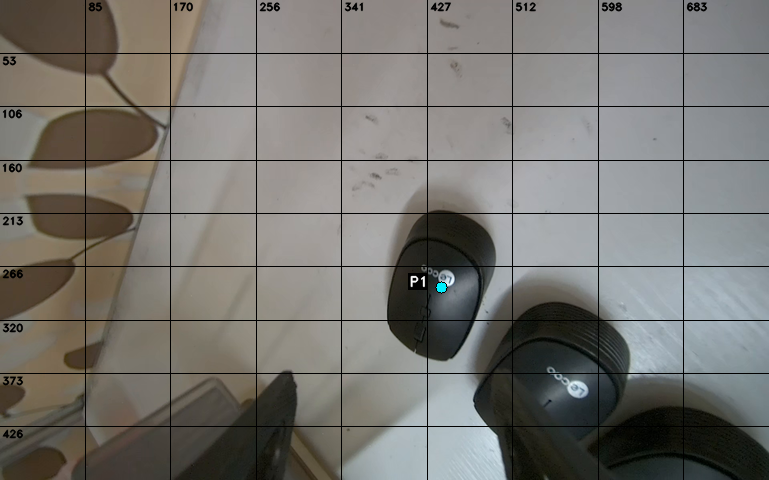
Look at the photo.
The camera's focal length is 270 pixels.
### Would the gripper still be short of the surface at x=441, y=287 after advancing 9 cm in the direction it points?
no

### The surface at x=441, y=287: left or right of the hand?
right

